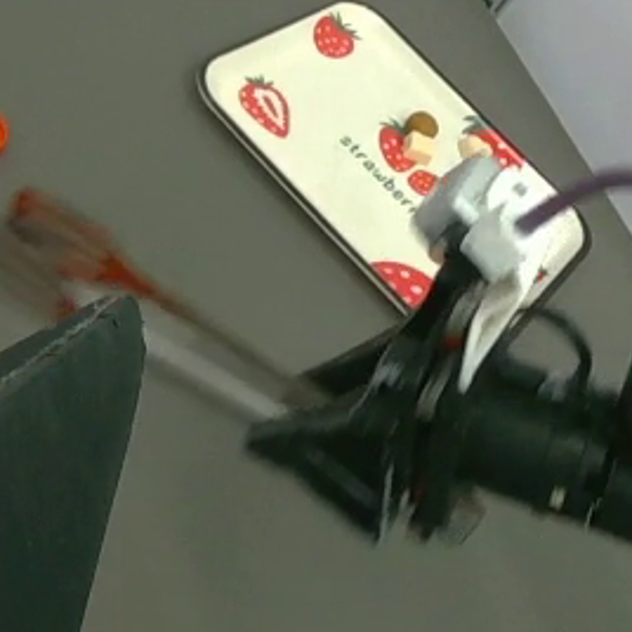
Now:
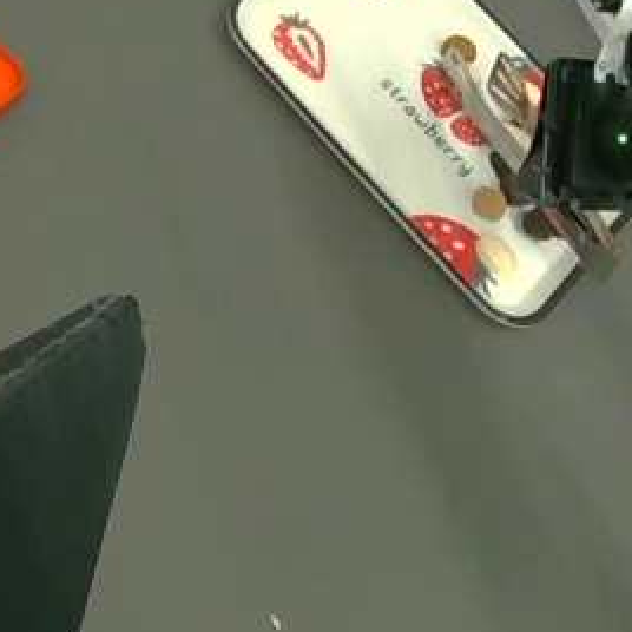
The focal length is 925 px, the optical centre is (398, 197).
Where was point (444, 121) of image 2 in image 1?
[401, 175]
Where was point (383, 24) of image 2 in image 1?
[343, 87]
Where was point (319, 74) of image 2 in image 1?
[283, 131]
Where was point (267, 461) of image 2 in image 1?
[236, 490]
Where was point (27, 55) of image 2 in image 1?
[8, 112]
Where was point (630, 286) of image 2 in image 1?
[580, 329]
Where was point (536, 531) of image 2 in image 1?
[494, 558]
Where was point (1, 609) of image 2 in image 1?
on the gripper
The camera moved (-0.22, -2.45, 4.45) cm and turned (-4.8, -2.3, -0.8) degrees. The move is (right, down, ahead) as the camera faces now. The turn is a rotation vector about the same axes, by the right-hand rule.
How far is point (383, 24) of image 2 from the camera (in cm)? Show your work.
Match in image 1: (343, 87)
Lens distortion: small
With the camera's turn undone = (343, 87) rotated by (4.8, 2.3, 0.8) degrees = (382, 7)
Shift in y = 7 - 24 = -17 px
Pixels from centre = 7 - 197 = -190 px
Depth = (focal length × move down - pixels from centre × move ahead) / shift = (925 × (-2.45) - (-190) × 4.45) / (-17) = (-2266.25 - (-845.5)) / (-17) = -1420.75 / (-17) = 83.6 cm
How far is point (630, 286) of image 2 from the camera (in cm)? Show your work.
Match in image 1: (580, 329)
Lens distortion: small
With the camera's turn undone = (580, 329) rotated by (4.8, 2.3, 0.8) degrees = (616, 254)
Shift in y = 254 - 286 = -32 px
Pixels from centre = 254 - 197 = 57 px
Depth = (focal length × move down - pixels from centre × move ahead) / shift = (925 × (-2.45) - 57 × 4.45) / (-32) = (-2266.25 - 253.65) / (-32) = -2519.9 / (-32) = 78.7 cm
